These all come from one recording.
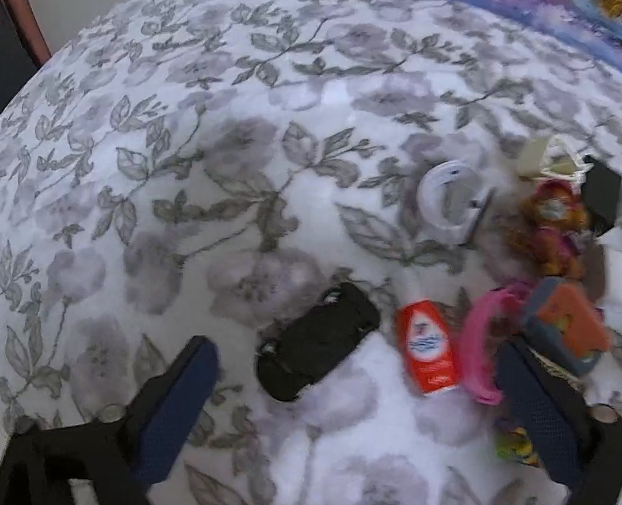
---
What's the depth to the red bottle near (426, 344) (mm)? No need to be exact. Close to 179mm.
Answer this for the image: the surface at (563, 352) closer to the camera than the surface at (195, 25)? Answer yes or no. Yes
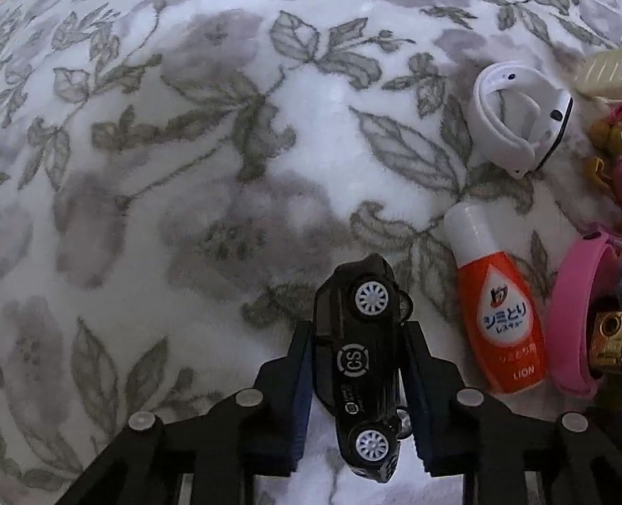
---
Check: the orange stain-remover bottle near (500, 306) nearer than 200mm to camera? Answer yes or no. Yes
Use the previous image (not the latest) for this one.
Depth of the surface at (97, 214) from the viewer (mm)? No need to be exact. Depth: 257mm.
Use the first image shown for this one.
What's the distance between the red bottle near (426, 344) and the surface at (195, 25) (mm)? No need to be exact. It's about 446mm.
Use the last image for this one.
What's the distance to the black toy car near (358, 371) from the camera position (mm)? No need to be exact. Maybe 100mm.
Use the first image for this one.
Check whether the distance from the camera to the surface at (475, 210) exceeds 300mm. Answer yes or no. No
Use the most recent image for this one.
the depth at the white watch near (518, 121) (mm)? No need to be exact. Approximately 148mm.
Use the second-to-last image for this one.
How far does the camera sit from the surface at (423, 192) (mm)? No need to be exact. Maybe 218mm.
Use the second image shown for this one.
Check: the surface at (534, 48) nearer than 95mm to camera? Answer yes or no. No
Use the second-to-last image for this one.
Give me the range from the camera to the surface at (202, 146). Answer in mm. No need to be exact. I'd say 273mm.
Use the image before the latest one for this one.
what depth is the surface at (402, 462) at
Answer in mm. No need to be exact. Close to 169mm.
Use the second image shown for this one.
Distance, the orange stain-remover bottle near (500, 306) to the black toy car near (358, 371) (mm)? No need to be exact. Roughly 55mm.
